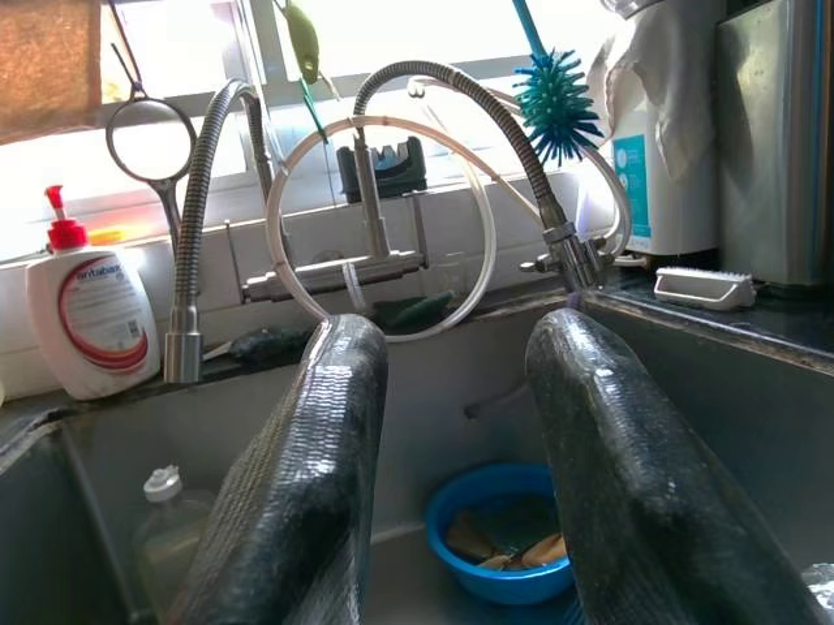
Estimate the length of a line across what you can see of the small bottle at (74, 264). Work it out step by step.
True span: about 18.8 cm
Opposite edges: (51, 188), (115, 392)
Span in pixels = sqrt((115 - 51)^2 + (392 - 188)^2) = 214 px
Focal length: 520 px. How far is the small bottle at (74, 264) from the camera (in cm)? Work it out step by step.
Depth = focal length * true span / span in pixels = 520 * 18.8 / 214 = 45.7 cm
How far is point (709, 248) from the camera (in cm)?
49.6
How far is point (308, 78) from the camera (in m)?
0.457
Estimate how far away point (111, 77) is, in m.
0.490
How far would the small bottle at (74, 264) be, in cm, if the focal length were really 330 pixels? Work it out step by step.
Depth = focal length * true span / span in pixels = 330 * 18.8 / 214 = 29.0 cm
